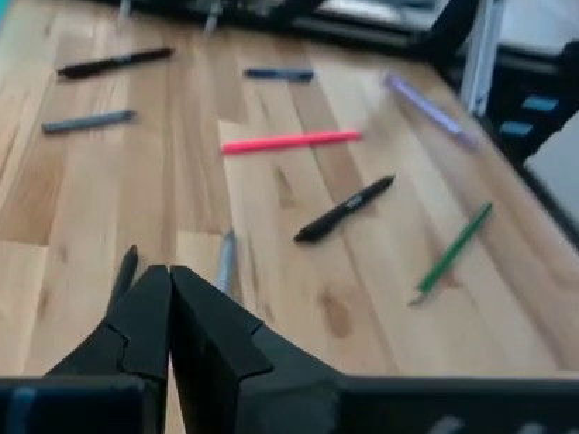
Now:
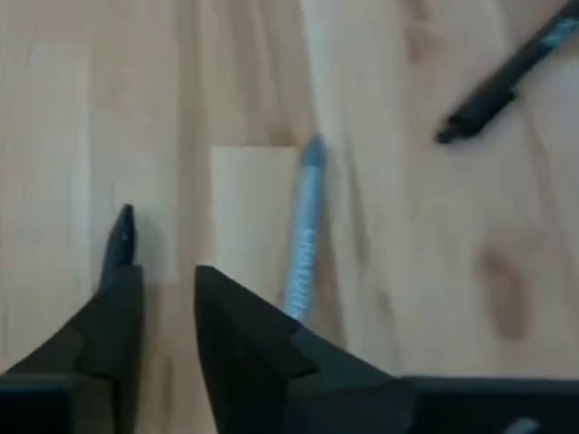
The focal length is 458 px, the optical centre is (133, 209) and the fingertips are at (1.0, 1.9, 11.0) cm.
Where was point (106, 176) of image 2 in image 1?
[124, 235]
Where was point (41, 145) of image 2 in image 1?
[93, 216]
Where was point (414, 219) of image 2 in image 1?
[284, 274]
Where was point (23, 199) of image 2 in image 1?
[81, 237]
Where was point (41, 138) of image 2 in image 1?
[93, 213]
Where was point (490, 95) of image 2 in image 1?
[321, 223]
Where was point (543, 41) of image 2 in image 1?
[347, 205]
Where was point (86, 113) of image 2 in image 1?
[116, 207]
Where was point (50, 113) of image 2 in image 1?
[98, 204]
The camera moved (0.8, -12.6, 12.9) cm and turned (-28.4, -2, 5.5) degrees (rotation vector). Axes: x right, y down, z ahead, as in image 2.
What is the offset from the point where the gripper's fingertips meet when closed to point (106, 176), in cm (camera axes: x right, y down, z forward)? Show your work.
Match in image 1: (124, 235)
Lens distortion: small
Corrected for the turn = (124, 235) rotated by (28.4, 2, -5.5) degrees = (131, -6)
Shift in y = -6 - 176 = -182 px
Pixels from centre = -6 - 209 = -215 px
Depth = (focal length * move down - pixels from centre * move ahead) / shift = (458 * (-12.6) - (-215) * 12.9) / (-182) = (-5770.8 - (-2773.5)) / (-182) = -2997.3 / (-182) = 16.5 cm
Right of the camera = (x - centre x) * depth / focal length = (106 - 133) * 16.5 / 458 = -1.0 cm
Down from the camera = (y - centre y) * depth / focal length = (176 - 209) * 16.5 / 458 = -1.2 cm
Offset = (right, down, depth) - fingertips = (-1.0, -1.2, 16.5) - (1.0, 1.9, 11.0) = (-2.0, -3.1, 5.5) cm
Is that point where the fingertips would close? no
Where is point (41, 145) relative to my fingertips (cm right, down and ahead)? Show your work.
Match in image 1: (93, 216)
Lens distortion: small
Corrected for the turn = (93, 216) rotated by (28.4, 2, -5.5) degrees = (94, -25)
Shift in y = -25 - 145 = -170 px
Pixels from centre = -25 - 209 = -234 px
Depth = (focal length * move down - pixels from centre * move ahead) / shift = (458 * (-12.6) - (-234) * 12.9) / (-170) = (-5770.8 - (-3018.6)) / (-170) = -2752.2 / (-170) = 16.2 cm
Right of the camera = (x - centre x) * depth / focal length = (41 - 133) * 16.2 / 458 = -3.3 cm
Down from the camera = (y - centre y) * depth / focal length = (145 - 209) * 16.2 / 458 = -2.3 cm
Offset = (right, down, depth) - fingertips = (-3.3, -2.3, 16.2) - (1.0, 1.9, 11.0) = (-4.3, -4.2, 5.2) cm
Is that point where the fingertips would close? no
